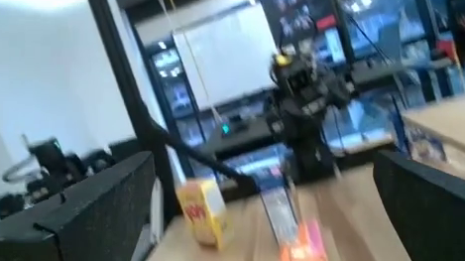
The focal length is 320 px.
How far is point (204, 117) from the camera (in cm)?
373.3
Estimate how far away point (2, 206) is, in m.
0.677
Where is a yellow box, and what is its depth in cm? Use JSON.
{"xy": [198, 194], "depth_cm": 57.4}
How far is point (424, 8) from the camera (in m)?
3.381
